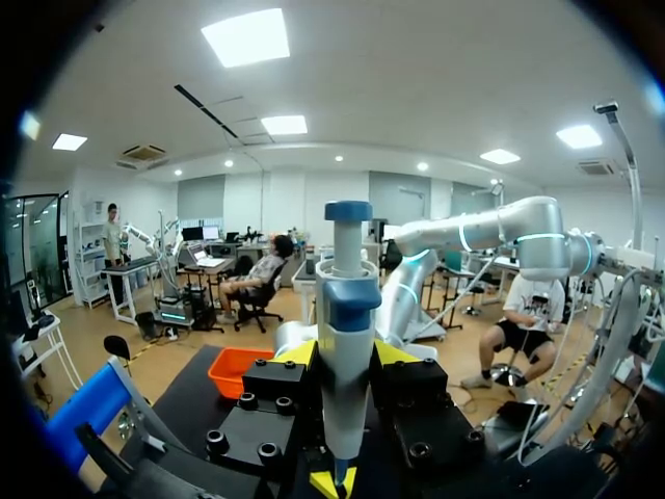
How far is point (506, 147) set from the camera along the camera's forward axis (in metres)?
2.524

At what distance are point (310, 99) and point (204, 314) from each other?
2.941m

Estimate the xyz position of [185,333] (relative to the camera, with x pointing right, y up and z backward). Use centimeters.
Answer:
(-185.6, -85.6, -200.2)

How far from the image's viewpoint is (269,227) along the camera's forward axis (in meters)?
5.119

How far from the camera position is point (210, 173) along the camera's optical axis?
450.0 centimetres

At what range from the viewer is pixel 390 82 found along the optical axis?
1.608m

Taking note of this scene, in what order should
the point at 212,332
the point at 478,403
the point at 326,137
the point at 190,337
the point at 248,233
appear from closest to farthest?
the point at 478,403
the point at 190,337
the point at 212,332
the point at 326,137
the point at 248,233

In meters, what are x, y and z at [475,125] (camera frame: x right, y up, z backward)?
(1.761, 1.807, -2.153)

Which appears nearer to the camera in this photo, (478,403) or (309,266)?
(478,403)

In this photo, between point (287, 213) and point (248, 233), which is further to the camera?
point (287, 213)

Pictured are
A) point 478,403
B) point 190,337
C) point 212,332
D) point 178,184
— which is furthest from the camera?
point 178,184

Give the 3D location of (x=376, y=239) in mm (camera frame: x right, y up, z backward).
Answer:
(804, 501, -5319)

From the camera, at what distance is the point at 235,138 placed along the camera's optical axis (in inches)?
114.15

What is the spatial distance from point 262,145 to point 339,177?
7.413ft

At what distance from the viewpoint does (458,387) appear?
1.419 meters

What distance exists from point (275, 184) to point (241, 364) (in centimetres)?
503.3

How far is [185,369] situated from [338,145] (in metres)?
3.771

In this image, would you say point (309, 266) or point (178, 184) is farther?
point (178, 184)

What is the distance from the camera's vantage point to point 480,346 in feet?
4.438

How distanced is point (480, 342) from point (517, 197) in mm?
5742

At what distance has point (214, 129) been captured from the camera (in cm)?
237.3

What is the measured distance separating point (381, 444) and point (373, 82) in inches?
99.40

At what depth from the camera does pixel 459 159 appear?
3729 mm
